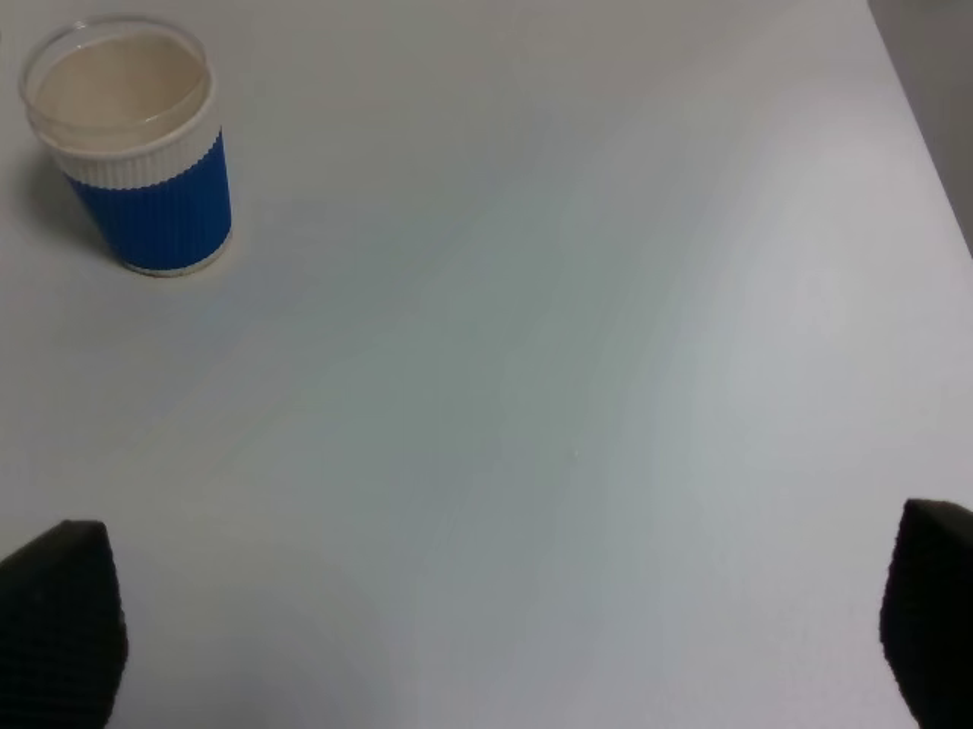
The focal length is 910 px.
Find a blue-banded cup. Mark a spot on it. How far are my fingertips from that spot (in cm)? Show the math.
Where the fingertips would meet: at (518, 605), depth ≈ 12.0 cm
Blue-banded cup: at (139, 145), depth ≈ 36.3 cm
Forward = object depth − fingertip depth = 36.3 − 12.0 = 24.3 cm
Right of the fingertips ≈ -14.0 cm
Down from the fingertips ≈ -11.9 cm
Distance = √(forward² + right² + down²) = √(24.3² + (-14.0)² + (-11.9)²) = 30.5 cm
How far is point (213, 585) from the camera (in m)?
0.346
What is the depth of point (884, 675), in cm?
33.7
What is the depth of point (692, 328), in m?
0.430
